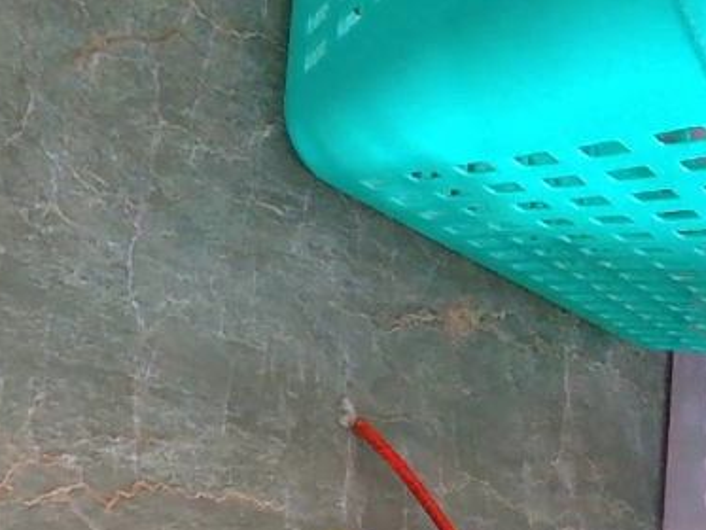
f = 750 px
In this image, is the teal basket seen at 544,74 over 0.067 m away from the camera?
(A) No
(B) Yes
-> B
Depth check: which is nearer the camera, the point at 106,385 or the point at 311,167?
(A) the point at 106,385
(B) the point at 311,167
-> A
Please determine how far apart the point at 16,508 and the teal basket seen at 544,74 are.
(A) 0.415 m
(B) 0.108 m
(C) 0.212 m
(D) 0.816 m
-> B
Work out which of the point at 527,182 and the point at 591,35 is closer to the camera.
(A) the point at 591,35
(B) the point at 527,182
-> A
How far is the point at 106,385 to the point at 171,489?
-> 0.023 m
